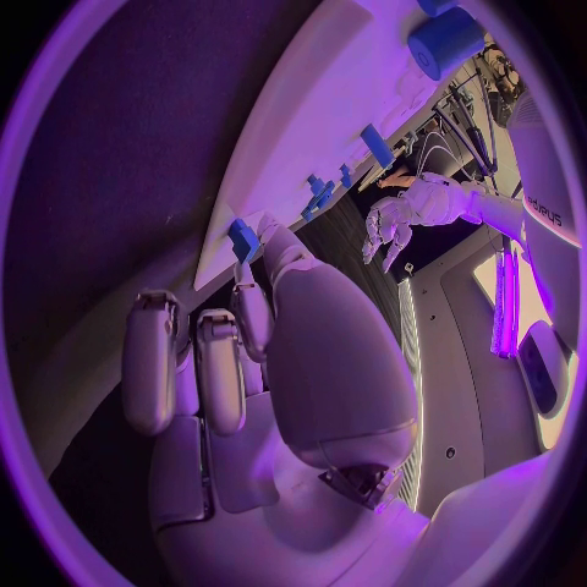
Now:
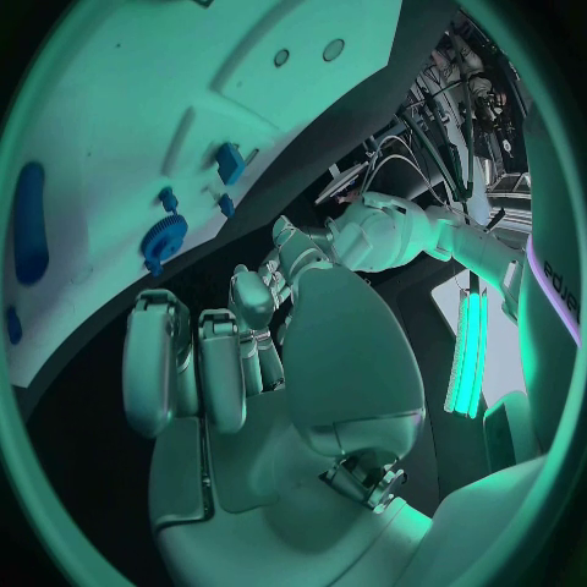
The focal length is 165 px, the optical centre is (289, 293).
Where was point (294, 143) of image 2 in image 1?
hidden
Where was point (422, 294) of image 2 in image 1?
[464, 273]
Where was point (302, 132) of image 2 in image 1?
hidden
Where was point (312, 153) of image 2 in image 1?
hidden
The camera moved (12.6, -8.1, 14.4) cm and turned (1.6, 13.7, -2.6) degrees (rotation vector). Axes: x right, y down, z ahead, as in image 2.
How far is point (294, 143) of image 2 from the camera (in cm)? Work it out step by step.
Match in image 1: hidden, so can't triangulate
Depth ≈ 21.5 cm
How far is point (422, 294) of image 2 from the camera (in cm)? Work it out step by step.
Match in image 1: (464, 273)
Lens distortion: too large to triangulate
Depth ≈ 199.9 cm
